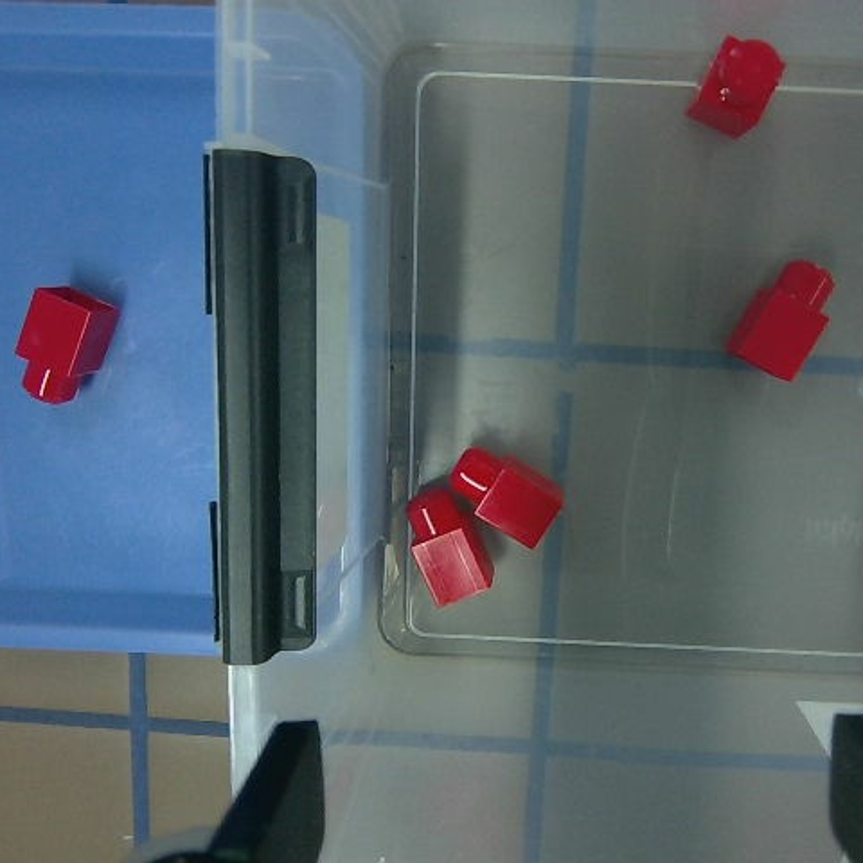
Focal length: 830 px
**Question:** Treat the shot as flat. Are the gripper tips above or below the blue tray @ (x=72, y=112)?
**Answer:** below

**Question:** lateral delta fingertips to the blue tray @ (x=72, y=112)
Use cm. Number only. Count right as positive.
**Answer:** -23.6

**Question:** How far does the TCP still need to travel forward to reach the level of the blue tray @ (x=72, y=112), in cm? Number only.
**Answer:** 28.6

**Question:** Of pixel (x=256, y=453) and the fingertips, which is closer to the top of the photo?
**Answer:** pixel (x=256, y=453)

